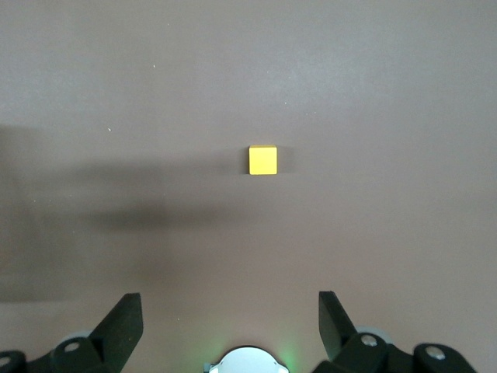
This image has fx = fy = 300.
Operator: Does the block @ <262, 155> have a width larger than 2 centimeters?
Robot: Yep
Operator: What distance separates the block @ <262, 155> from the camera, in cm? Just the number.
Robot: 55.0
